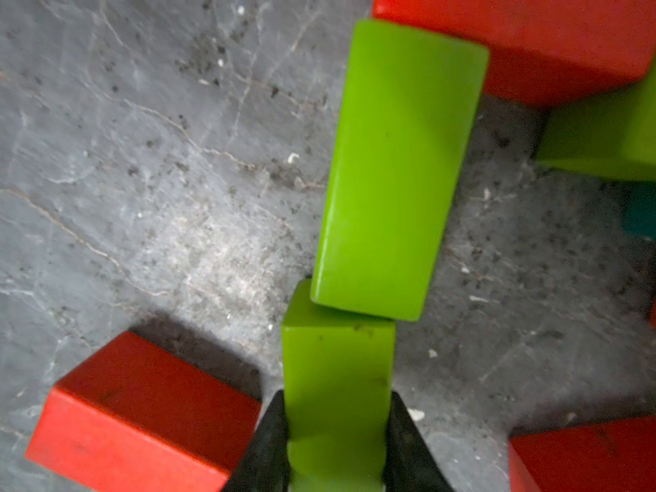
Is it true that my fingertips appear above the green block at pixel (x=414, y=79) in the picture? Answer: no
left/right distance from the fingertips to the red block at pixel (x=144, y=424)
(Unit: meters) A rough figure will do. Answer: left by 0.06 m
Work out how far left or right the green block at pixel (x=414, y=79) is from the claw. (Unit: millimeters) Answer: right by 14 mm
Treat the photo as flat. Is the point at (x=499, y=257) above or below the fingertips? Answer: above
